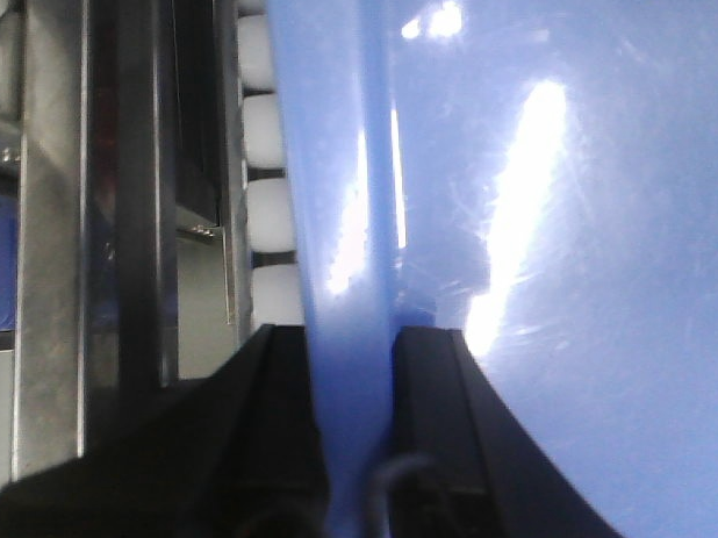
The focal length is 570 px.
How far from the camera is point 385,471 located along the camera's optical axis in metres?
0.091

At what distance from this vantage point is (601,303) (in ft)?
0.466

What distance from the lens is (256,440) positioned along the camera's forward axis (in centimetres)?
8.1

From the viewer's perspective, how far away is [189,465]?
0.066 m

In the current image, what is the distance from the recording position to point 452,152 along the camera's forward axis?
0.136 m

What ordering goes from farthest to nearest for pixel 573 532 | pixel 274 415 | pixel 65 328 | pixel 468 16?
1. pixel 65 328
2. pixel 468 16
3. pixel 274 415
4. pixel 573 532

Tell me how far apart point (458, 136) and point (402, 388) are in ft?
0.225

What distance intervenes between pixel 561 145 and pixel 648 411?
0.069 metres

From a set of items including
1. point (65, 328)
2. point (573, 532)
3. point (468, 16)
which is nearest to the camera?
point (573, 532)

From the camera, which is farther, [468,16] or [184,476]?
[468,16]

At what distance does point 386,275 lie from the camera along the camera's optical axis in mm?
140

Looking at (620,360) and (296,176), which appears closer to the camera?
(296,176)

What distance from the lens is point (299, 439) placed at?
0.081 m

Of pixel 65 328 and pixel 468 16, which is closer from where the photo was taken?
pixel 468 16

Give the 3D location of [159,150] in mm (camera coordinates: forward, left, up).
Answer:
(252, 88, 53)

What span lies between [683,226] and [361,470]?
100mm

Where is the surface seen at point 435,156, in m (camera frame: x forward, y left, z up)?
(0.137, -0.018, 0.027)

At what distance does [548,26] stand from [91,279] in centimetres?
18.0

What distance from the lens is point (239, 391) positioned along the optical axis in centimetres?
8.6

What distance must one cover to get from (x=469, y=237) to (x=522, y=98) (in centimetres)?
3.5

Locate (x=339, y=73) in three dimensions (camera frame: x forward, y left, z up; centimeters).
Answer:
(9.2, 0.3, 3.2)

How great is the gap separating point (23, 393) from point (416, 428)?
7.26 inches

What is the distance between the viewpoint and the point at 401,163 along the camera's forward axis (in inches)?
5.43
